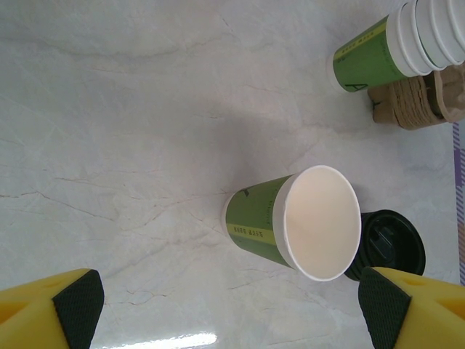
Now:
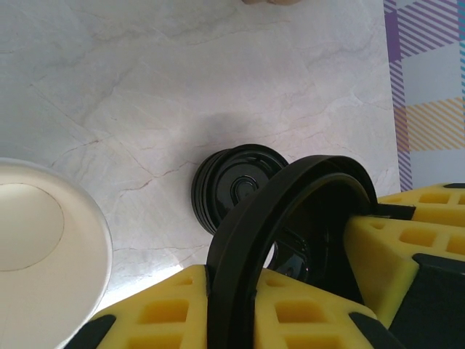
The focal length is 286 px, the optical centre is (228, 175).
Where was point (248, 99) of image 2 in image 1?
[368, 183]
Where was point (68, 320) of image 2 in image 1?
[333, 266]
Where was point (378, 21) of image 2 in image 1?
[449, 153]
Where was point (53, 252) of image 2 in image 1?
hidden
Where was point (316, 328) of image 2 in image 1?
on the gripper
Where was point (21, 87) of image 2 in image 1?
[267, 139]
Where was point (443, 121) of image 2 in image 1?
out of view
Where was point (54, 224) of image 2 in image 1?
hidden
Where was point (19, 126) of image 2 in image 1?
[261, 160]
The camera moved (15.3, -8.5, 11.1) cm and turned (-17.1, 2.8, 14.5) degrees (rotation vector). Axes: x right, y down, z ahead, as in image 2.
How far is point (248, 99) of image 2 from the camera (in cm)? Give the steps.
Match in image 1: (368, 183)
Lens distortion: small
Without the rotation = (368, 183) rotated by (17.1, -2.8, -14.5) degrees = (345, 62)
Parallax in x = 345 - 248 = 97 px
Pixels from centre = 345 - 228 = 117 px
Depth = (focal length * move right - pixels from centre * move ahead) / parallax = (286 * 15.3 - 117 * 11.1) / 97 = (4375.8 - 1298.7) / 97 = 3077.1 / 97 = 31.7 cm
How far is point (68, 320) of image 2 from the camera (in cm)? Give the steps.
Match in image 1: (333, 266)
Lens distortion: small
Without the rotation = (333, 266) rotated by (17.1, -2.8, -14.5) degrees = (322, 152)
Parallax in x = 322 - 68 = 254 px
Pixels from centre = 322 - 228 = 94 px
Depth = (focal length * move right - pixels from centre * move ahead) / parallax = (286 * 15.3 - 94 * 11.1) / 254 = (4375.8 - 1043.4) / 254 = 3332.4 / 254 = 13.1 cm
